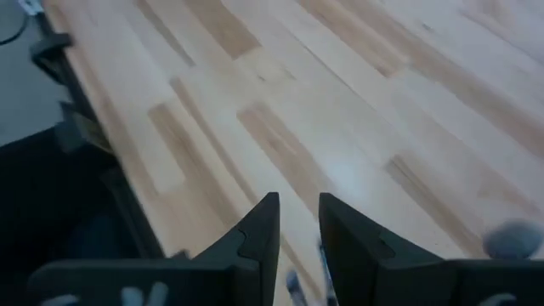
[request] Depth to the point at (228, 144), please.
[reply] ~32.0 cm
[request] Tell me how far it is between the point at (507, 14) and the point at (228, 144).
[reply] ~41.1 cm
[request] The point at (169, 34) is less than 30 cm from camera, true? True or false?
[reply] false
[request] How far away from the viewer does the point at (507, 14) sit?
[reply] ~37.0 cm
[request] how far between the point at (331, 156) and the point at (384, 54)
[reply] ~16.4 cm
